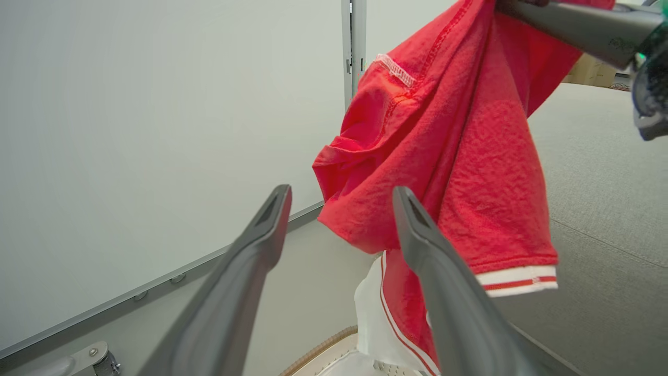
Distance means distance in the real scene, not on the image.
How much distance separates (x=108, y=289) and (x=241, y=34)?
0.71 m

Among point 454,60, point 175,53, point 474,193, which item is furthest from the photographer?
point 175,53

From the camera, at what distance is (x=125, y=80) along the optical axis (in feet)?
1.57

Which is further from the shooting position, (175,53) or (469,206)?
(175,53)

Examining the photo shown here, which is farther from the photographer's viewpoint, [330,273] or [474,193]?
[330,273]

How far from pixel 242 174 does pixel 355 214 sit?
58.1 cm

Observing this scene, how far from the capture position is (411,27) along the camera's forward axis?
2.705ft

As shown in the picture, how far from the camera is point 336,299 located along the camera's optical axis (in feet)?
2.26

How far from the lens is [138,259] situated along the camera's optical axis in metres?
0.64

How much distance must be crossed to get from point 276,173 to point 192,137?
24.9cm

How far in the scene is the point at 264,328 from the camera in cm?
62.5

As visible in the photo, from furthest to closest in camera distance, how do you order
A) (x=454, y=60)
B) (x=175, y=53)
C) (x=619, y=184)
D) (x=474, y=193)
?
(x=175, y=53), (x=619, y=184), (x=474, y=193), (x=454, y=60)

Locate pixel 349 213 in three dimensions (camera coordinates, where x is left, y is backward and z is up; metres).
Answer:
(-0.012, -0.207, -0.012)

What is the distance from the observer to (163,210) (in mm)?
625

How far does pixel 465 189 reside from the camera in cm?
18.8

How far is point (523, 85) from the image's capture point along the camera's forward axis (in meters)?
0.17

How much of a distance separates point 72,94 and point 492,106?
2.190 ft

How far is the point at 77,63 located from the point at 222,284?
2.031 ft

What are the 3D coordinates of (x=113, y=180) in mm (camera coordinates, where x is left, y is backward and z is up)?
(488, -537, 41)

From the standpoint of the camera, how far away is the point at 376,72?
0.654ft

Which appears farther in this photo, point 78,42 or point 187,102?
point 187,102

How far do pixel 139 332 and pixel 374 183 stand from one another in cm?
76.8

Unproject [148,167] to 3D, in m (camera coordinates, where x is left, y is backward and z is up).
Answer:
(0.428, -0.567, 0.073)
